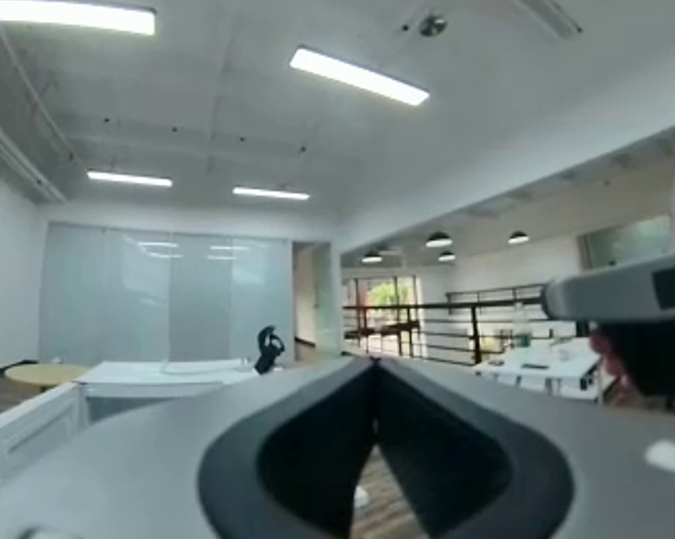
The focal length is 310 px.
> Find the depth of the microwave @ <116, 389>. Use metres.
0.58 metres
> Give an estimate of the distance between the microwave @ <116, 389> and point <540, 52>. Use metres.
3.46 metres
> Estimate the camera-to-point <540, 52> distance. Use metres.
1.99 metres
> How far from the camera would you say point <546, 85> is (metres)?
2.01 metres
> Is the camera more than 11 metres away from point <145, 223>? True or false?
False
